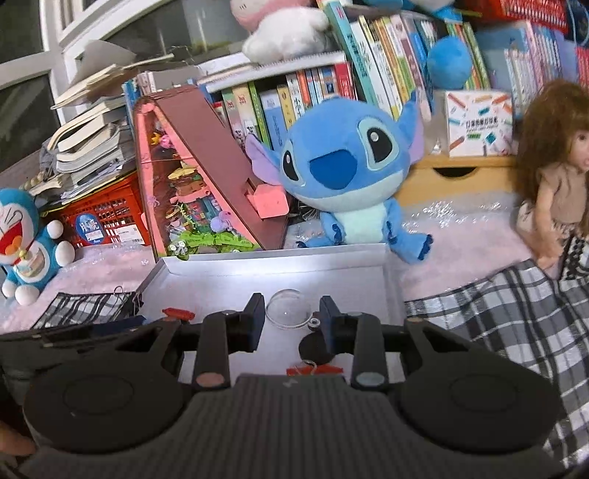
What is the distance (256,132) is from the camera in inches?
15.36

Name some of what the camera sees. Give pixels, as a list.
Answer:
- Doraemon plush (25, 239)
- clear domed disc (289, 307)

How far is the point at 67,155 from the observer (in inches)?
14.70

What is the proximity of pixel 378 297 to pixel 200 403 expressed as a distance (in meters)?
0.24

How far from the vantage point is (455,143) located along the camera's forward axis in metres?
0.32

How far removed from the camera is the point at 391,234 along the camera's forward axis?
0.29m

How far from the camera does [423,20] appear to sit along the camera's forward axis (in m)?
0.28

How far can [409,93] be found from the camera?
0.35 m

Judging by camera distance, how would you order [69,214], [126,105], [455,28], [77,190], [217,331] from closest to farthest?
[217,331]
[455,28]
[126,105]
[77,190]
[69,214]

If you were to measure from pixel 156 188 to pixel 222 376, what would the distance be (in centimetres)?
30.2

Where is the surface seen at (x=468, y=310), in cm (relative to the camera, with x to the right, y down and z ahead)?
(16.8, 7.1, 21.3)

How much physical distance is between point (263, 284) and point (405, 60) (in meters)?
0.38

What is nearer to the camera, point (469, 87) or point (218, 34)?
point (469, 87)

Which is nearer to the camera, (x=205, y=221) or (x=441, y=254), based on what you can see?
(x=441, y=254)

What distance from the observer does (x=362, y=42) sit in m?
0.32

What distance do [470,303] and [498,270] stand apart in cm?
7.1

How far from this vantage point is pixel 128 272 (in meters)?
0.39

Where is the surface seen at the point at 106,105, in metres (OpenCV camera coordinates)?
(-0.288, -0.201, 0.322)
